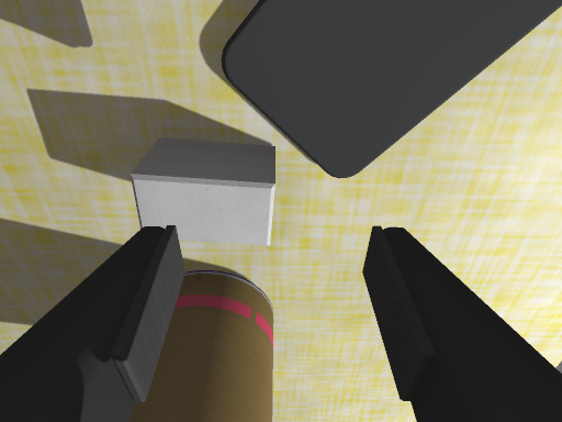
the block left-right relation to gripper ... left
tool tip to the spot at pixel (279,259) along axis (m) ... 0.071
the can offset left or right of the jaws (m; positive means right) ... -0.026
